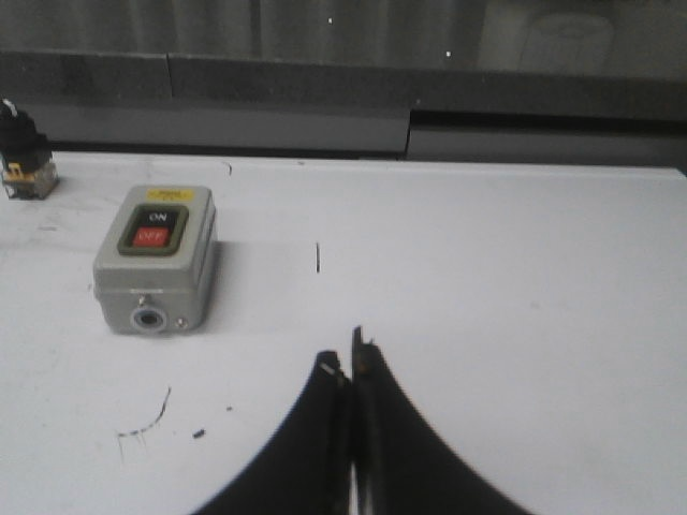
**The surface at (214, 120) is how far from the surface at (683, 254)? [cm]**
Approx. 42.9 cm

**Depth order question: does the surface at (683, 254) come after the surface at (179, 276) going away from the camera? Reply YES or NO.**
YES

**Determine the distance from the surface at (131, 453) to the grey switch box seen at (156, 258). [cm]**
Approx. 10.4 cm

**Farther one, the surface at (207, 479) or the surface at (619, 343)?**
The surface at (619, 343)

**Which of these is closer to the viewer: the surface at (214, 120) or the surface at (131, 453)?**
The surface at (131, 453)

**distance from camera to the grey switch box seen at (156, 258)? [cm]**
Approx. 30.3 cm

